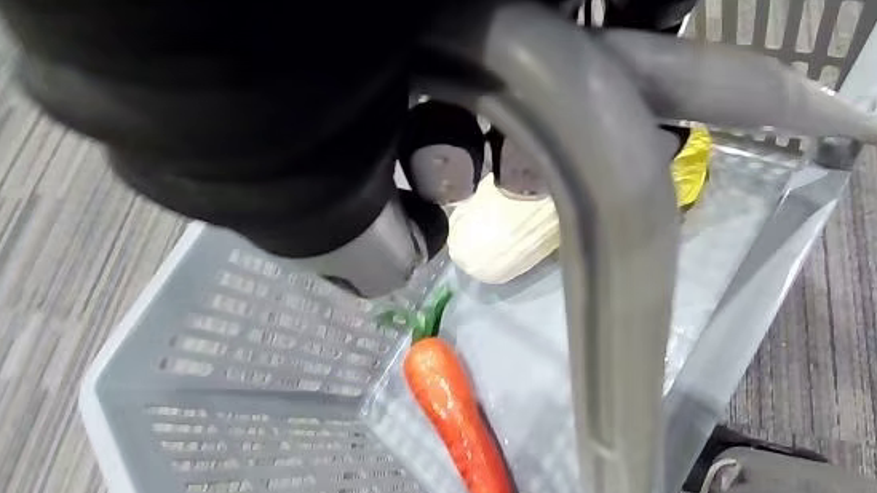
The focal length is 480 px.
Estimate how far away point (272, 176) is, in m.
0.065
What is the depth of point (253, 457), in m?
0.295
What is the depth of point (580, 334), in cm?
7.7
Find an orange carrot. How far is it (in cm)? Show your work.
Pixel: (460, 429)
Opposite edges: (448, 452), (490, 429)
Size in pixels = √((490 - 448)² + (452 - 429)²) = 48 px
Physical size ≈ 3.5 cm
Distance from the camera = focal length · physical size / size in pixels = 480 · 3.5 / 48 = 35.0 cm
